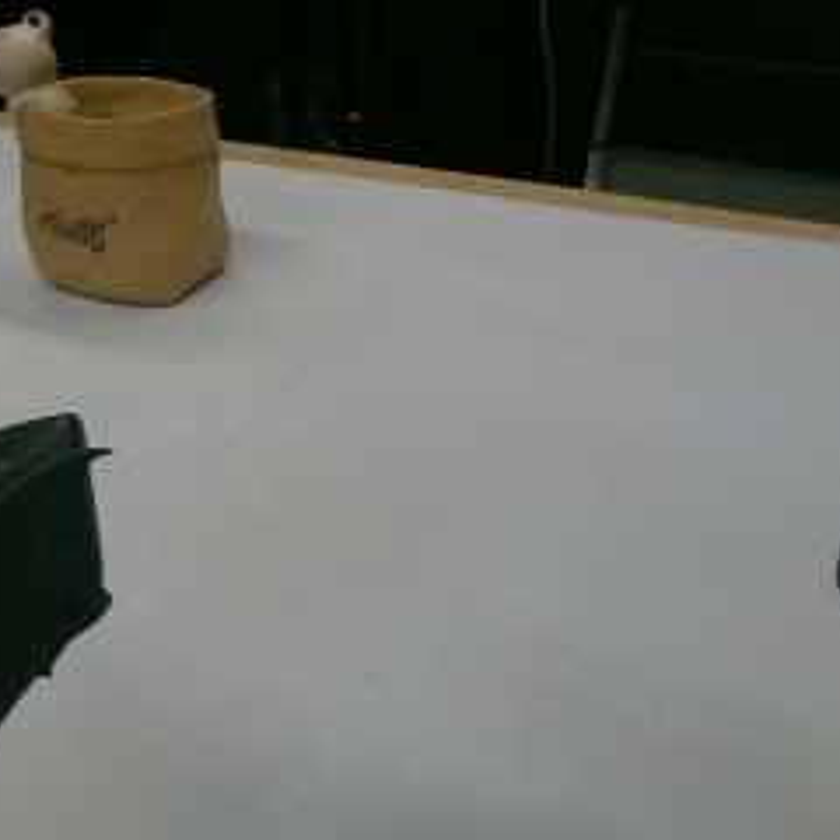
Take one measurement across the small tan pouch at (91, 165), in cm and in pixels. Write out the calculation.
Physical size ≈ 8.0 cm
Endpoints: (22, 184), (215, 133)
Size in pixels = √((215 − 22)² + (184 − 133)²) = 200 px
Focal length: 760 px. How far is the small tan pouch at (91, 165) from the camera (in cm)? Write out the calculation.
Depth = focal length × physical size ÷ size in pixels = 760 × 8.0 ÷ 200 = 30.4 cm
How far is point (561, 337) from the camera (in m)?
0.30
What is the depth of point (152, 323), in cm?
30.6
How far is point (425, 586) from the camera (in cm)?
19.4
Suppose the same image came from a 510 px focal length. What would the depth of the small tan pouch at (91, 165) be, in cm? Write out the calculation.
Depth = focal length × physical size ÷ size in pixels = 510 × 8.0 ÷ 200 = 20.4 cm
